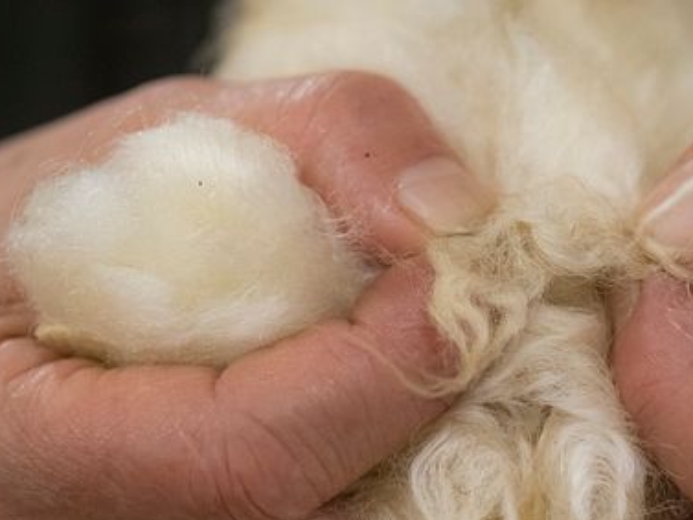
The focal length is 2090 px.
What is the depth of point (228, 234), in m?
0.33
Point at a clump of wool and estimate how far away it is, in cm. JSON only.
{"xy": [182, 250], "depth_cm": 33.1}
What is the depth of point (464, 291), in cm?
33.6
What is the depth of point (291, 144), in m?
0.35
